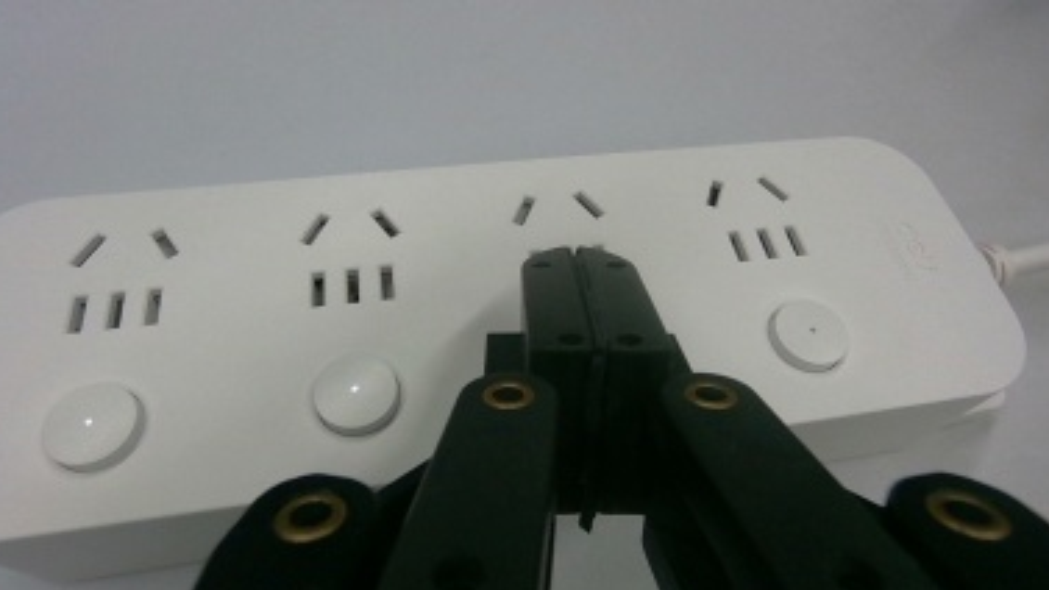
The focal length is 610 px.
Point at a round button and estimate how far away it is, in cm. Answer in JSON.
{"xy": [95, 421], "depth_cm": 9.8}
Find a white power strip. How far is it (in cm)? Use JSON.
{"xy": [212, 340], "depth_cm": 10.8}
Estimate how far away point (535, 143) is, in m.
0.18
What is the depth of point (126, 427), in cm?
9.8
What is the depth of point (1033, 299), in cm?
16.1
